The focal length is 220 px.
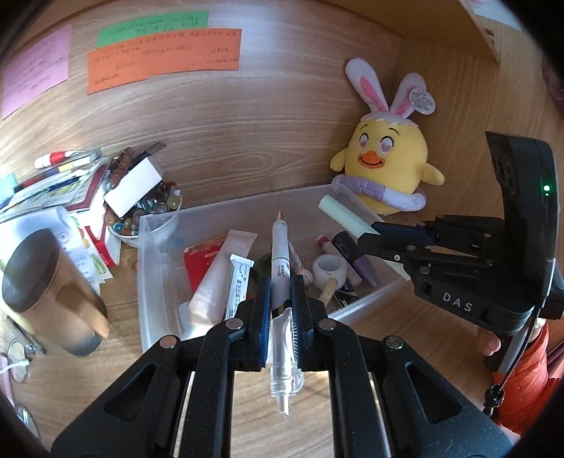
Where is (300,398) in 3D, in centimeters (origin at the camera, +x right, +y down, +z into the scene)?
(1.6, 15.3, 15.0)

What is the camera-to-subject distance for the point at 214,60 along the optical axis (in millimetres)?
207

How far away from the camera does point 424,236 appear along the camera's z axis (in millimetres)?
147

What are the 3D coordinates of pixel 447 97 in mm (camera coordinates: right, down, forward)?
(287, -227, 242)

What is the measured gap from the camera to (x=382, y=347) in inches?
2.56

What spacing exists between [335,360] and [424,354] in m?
0.215

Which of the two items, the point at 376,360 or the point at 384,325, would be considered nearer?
the point at 376,360

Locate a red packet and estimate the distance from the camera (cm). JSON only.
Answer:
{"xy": [201, 257], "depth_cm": 22.0}

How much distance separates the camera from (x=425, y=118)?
0.300 metres

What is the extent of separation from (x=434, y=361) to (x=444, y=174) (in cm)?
30.9

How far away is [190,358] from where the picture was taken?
0.065 meters

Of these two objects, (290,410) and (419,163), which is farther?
(419,163)

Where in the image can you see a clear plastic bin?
(152,282)

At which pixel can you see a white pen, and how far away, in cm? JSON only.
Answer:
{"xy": [279, 254], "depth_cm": 13.4}

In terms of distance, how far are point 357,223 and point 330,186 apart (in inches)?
4.63

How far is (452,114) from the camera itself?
248 mm

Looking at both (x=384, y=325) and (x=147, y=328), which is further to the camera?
(x=384, y=325)

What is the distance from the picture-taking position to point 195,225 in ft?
0.746

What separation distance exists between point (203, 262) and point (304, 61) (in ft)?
1.023

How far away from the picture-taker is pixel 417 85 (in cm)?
27.1

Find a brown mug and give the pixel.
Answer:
(49, 296)
